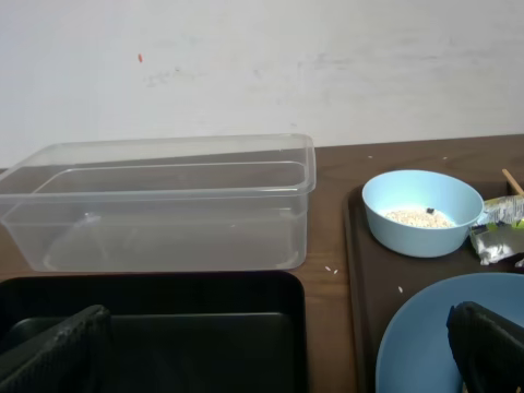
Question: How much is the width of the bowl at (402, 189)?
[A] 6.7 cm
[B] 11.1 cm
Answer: [B]

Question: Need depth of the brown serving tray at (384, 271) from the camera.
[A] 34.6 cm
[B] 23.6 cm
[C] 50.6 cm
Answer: [A]

